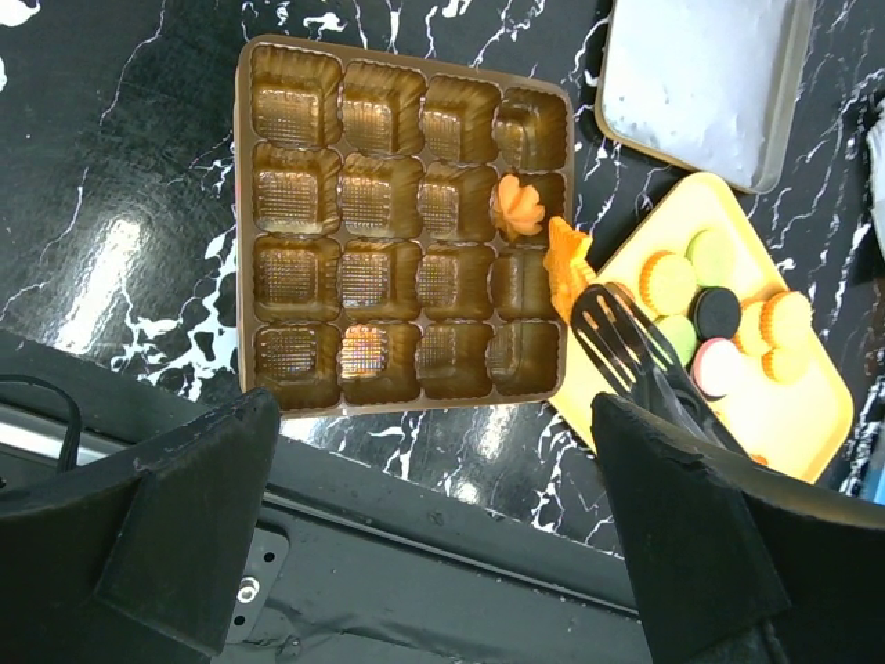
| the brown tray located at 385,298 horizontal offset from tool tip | left: 3.1 cm |
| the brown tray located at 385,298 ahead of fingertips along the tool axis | 12.3 cm |
